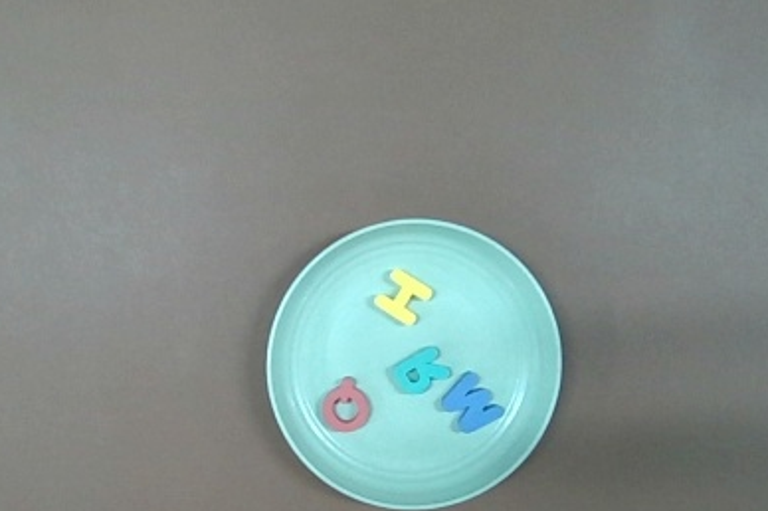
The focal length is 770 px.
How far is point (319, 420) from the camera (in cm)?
54.8
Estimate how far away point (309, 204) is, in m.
0.536
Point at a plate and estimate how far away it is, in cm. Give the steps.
Pixel: (414, 349)
Edges: (268, 364), (561, 364)
Size in pixels = 561 - 268 = 293 px
Physical size ≈ 19.8 cm
Depth = focal length * physical size / size in pixels = 770 * 19.8 / 293 = 52.0 cm
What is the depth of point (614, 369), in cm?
54.0
